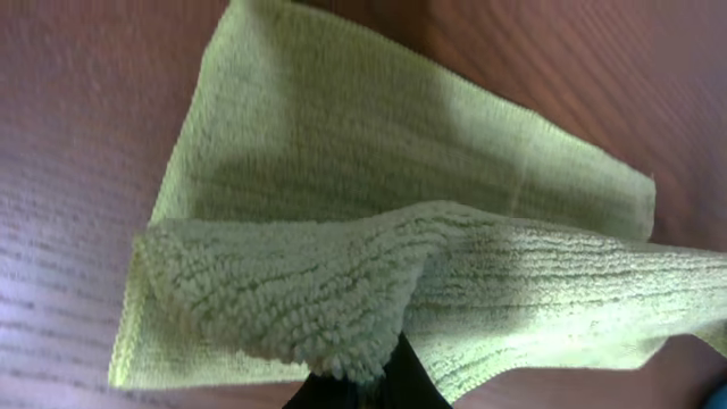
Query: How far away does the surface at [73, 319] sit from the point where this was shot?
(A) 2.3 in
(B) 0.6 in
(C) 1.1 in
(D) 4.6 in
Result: (D) 4.6 in
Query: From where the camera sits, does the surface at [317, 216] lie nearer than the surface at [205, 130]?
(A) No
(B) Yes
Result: (A) No
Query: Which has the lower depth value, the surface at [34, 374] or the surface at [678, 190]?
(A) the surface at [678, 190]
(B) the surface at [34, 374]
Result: (B) the surface at [34, 374]
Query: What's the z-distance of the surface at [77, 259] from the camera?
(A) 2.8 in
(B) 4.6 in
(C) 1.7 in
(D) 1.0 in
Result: (B) 4.6 in
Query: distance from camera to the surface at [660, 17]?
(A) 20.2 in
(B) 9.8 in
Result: (B) 9.8 in
